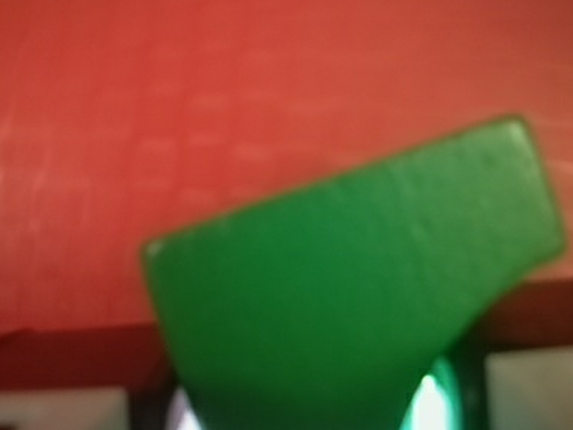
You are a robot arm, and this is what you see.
What distance separates point <220, 160> from point <98, 143>? (Unit: inches) No need to be exact. Return JSON.
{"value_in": 1}
Depth to point <559, 122>, please. (Unit: inches) No need to be exact. Return JSON.
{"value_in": 4}
distance from camera to point <98, 143>? (Unit: inches) No need to be exact. Return JSON.
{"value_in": 4}
